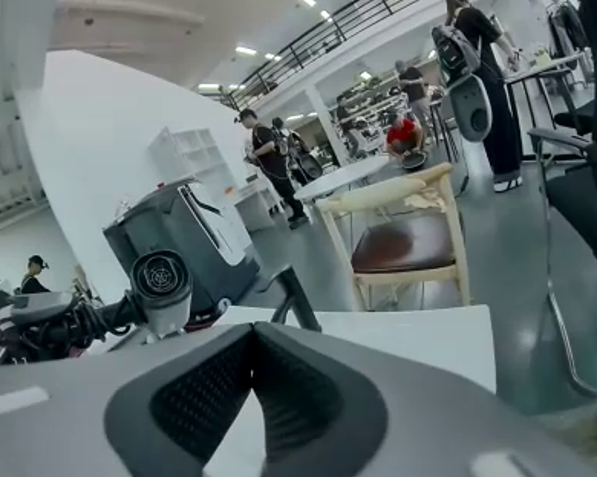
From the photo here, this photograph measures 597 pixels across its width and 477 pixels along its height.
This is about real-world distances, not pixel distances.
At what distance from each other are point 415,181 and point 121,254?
2.06m

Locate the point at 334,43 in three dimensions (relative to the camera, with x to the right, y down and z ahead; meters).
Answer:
(1.042, -4.535, 4.431)

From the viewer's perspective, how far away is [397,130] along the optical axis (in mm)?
3322

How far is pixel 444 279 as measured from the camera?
2.137 ft

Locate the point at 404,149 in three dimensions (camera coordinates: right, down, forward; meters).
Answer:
(1.663, -1.319, 3.322)

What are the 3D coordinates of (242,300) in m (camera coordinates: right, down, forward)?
(-0.442, 0.513, 1.834)

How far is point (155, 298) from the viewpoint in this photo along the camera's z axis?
21.2cm

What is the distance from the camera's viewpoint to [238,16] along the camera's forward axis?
3.87m

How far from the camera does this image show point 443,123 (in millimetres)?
2498

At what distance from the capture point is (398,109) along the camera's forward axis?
4.64 metres

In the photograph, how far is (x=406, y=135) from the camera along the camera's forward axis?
3.25 metres

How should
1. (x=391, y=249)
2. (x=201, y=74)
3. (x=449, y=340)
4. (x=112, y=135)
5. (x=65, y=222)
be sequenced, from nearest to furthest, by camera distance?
(x=449, y=340) → (x=391, y=249) → (x=65, y=222) → (x=112, y=135) → (x=201, y=74)

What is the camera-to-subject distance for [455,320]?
396 mm

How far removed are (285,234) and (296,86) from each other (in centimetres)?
428.5

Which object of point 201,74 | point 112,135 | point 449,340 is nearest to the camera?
point 449,340

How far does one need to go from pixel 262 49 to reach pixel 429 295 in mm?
6672

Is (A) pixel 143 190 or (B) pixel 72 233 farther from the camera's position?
(A) pixel 143 190

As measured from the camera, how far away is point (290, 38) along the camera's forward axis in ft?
15.88

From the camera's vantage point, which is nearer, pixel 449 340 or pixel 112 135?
pixel 449 340

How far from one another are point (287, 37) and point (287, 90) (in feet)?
4.97

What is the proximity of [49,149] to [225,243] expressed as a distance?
1.75 metres

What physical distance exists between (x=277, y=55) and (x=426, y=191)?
6.39 m
